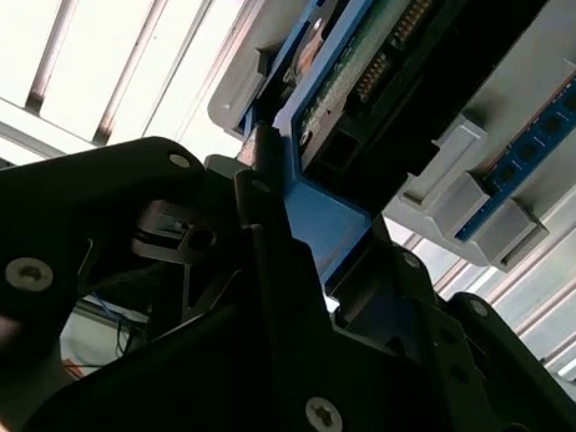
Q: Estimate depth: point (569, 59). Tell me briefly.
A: Around 0.254m.
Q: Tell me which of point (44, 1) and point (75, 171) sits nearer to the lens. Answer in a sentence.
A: The nearer one is point (75, 171).
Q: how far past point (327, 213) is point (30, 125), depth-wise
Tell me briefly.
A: Roughly 0.150m.
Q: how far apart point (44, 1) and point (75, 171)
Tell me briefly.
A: ~0.198m
